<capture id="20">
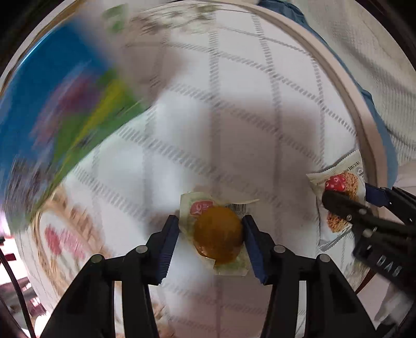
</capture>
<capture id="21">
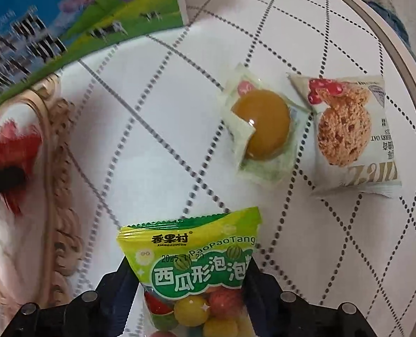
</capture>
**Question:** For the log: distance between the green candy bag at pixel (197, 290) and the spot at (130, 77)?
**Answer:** Around 179 mm.

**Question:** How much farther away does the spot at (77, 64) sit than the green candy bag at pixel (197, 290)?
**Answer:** Around 102 mm.

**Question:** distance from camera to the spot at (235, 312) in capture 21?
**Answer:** Around 92 mm.

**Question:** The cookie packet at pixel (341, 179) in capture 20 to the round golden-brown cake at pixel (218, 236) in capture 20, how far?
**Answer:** Around 117 mm.

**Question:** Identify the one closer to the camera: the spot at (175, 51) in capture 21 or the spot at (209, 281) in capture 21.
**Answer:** The spot at (209, 281) in capture 21.

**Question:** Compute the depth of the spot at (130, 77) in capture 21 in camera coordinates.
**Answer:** Around 179 mm.

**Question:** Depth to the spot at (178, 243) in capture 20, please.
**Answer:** Around 114 mm.

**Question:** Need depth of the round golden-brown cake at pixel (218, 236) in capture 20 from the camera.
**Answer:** Around 101 mm.

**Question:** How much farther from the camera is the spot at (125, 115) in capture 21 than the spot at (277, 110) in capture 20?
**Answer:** 56 mm.

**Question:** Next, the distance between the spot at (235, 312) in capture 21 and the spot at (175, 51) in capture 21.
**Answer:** Around 207 mm.

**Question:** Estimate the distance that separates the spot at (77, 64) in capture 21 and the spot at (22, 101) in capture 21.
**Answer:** Around 74 mm.

